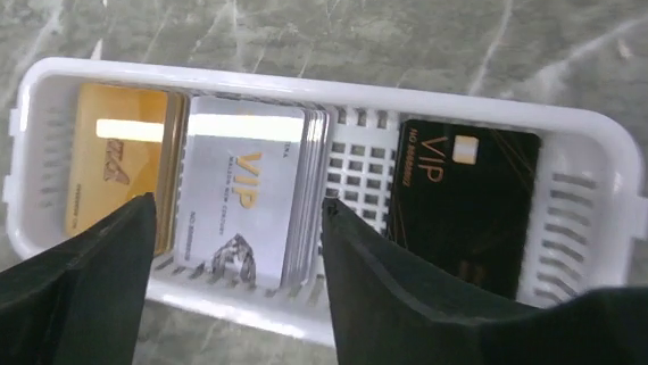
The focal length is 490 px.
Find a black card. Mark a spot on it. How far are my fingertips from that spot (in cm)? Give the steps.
Where the fingertips would meet: at (235, 206), depth ≈ 14.9 cm
Black card: at (463, 192), depth ≈ 21.0 cm
Ahead = object depth - fingertip depth = 21.0 - 14.9 = 6.1 cm
Right of the fingertips ≈ 9.5 cm
Down from the fingertips ≈ 0.2 cm
Distance = √(ahead² + right² + down²) = √(6.1² + 9.5² + 0.2²) = 11.3 cm
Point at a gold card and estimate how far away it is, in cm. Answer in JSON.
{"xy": [116, 164], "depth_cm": 26.2}
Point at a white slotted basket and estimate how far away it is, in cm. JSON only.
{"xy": [611, 158], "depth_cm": 17.7}
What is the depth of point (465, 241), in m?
0.211
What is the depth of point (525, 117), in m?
0.182
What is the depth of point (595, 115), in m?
0.177
